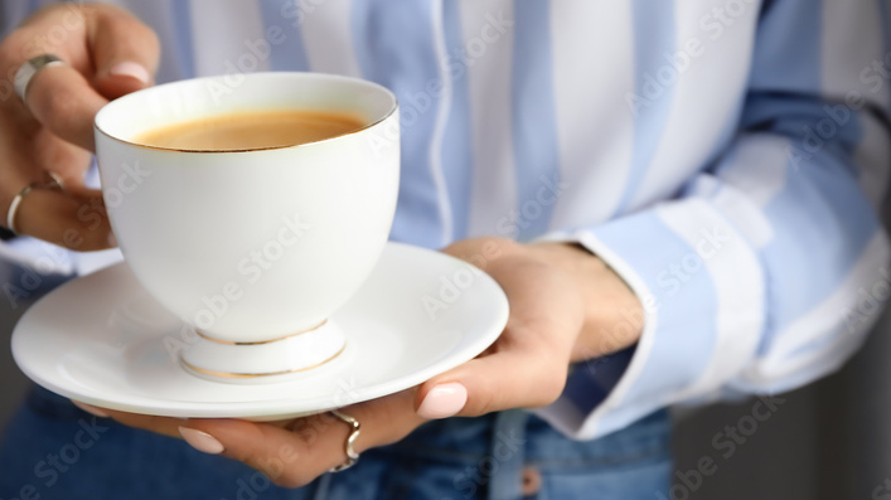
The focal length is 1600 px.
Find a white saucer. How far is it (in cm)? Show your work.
Pixel: (372, 363)
Opposite edges: (17, 359), (504, 321)
Apparent size = sqrt((504 - 17)**2 + (359 - 321)**2) = 488 px
Real size ~ 14.7 cm
Depth = focal length * real size / apparent size = 1600 * 14.7 / 488 = 48.2 cm
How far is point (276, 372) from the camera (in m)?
0.470
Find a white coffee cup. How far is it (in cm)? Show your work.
Pixel: (253, 215)
Opposite edges: (216, 77), (294, 372)
Apparent size = sqrt((294 - 216)**2 + (372 - 77)**2) = 305 px
Real size ~ 8.7 cm
Depth = focal length * real size / apparent size = 1600 * 8.7 / 305 = 45.6 cm
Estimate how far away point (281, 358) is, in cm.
47.3
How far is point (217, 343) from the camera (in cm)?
47.5
